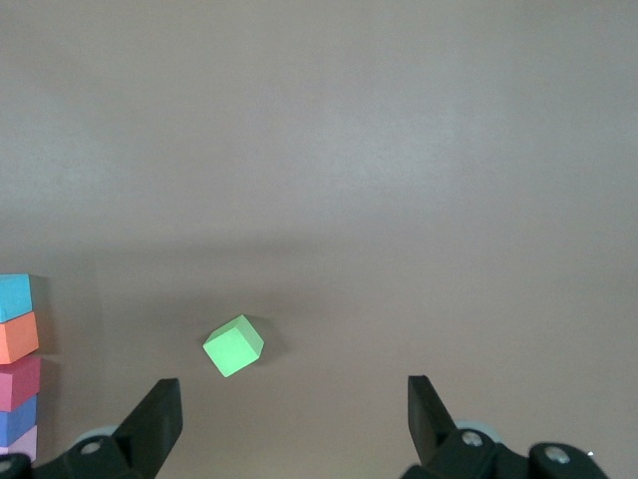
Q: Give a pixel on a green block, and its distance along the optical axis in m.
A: 232,347, 0.56 m
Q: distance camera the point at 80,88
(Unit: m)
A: 0.57 m
